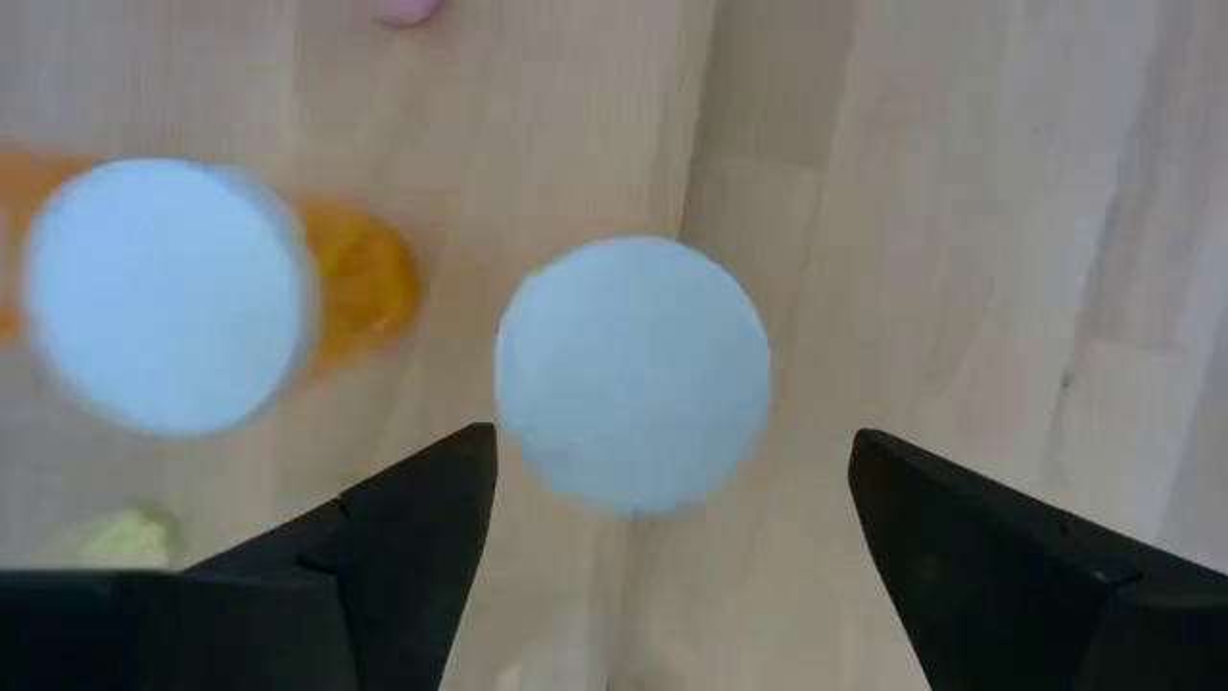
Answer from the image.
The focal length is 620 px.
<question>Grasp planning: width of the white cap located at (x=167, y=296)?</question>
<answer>about 4.7 cm</answer>
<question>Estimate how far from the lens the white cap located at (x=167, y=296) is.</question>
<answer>about 9.8 cm</answer>
